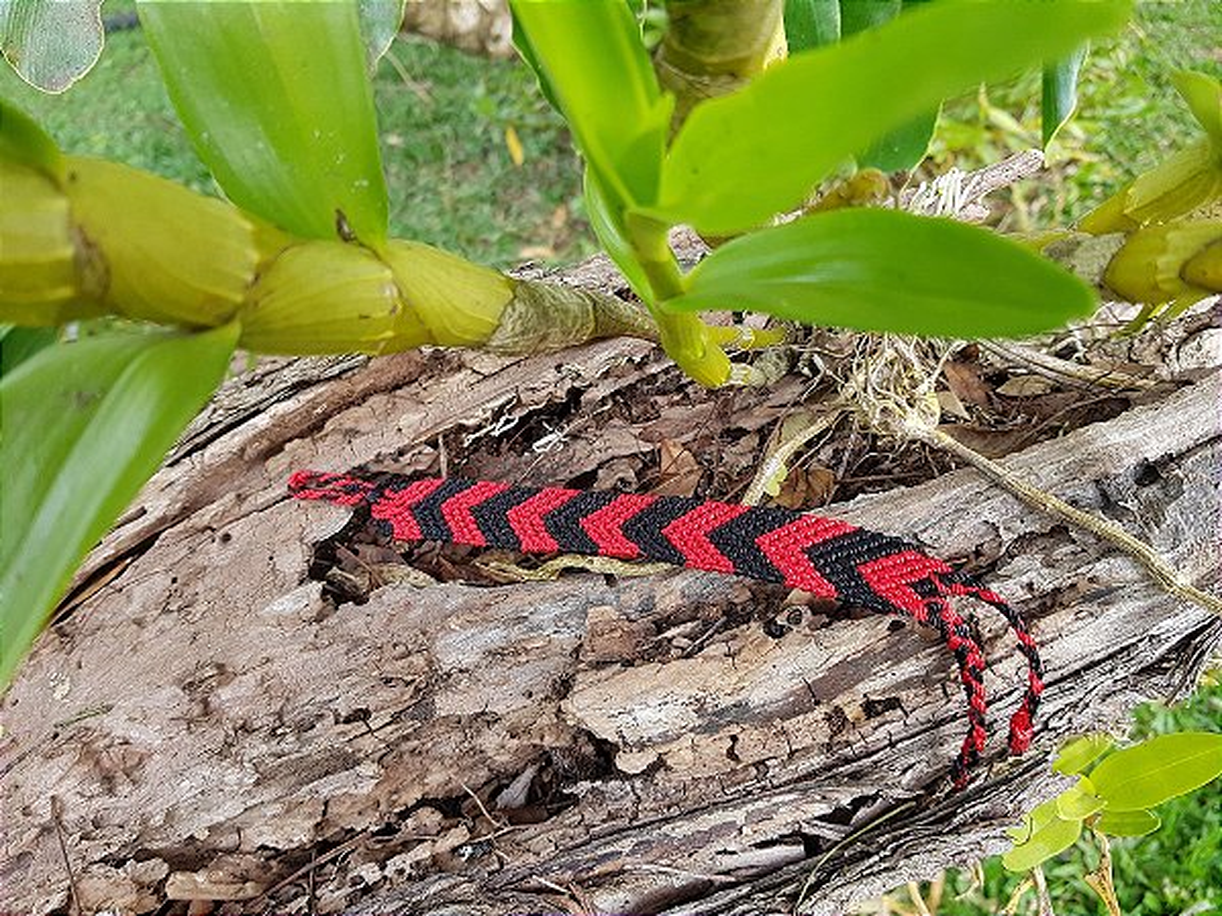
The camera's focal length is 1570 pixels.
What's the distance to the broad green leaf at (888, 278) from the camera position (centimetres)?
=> The depth is 30.5 cm.
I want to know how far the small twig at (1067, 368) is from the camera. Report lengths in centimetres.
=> Roughly 46.4 cm.
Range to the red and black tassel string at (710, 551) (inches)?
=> Estimated at 17.1 in.
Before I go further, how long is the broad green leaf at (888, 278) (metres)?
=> It measures roughly 0.076 m.
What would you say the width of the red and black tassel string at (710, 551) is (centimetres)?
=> I'd put it at 1.8 cm.
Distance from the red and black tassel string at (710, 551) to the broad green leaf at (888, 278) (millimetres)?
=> About 146 mm, straight-line.
